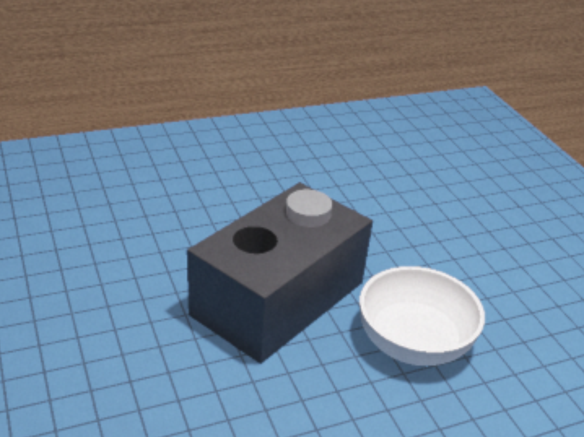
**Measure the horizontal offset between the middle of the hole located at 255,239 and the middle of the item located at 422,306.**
13.6 centimeters

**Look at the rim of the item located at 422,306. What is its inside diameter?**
9.2 centimeters

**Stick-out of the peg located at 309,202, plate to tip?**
1.1 centimeters

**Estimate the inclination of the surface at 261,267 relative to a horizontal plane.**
0 deg

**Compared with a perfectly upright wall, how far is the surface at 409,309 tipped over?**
87 deg

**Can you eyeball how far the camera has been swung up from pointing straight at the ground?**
54 deg

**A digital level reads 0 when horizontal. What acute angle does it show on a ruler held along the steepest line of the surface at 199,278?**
90 deg

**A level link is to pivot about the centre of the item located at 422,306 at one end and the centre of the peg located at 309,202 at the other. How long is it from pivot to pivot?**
11.4 centimeters

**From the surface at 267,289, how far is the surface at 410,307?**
14.6 centimeters

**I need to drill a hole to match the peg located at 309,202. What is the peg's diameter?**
3.7 centimeters

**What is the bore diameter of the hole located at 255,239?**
3.5 centimeters

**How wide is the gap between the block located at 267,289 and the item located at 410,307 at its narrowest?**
2.2 centimeters

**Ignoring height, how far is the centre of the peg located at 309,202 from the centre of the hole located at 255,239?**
5.7 centimeters

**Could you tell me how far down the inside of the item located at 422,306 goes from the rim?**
2.7 centimeters

